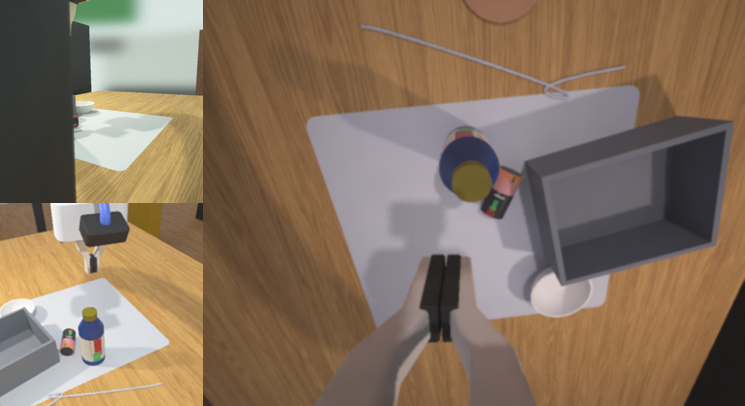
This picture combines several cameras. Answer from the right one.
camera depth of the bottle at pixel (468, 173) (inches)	7.1
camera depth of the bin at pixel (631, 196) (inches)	13.6
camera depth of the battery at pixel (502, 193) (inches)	11.8
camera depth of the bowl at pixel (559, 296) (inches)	16.0
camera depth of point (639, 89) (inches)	11.5
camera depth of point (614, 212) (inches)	13.9
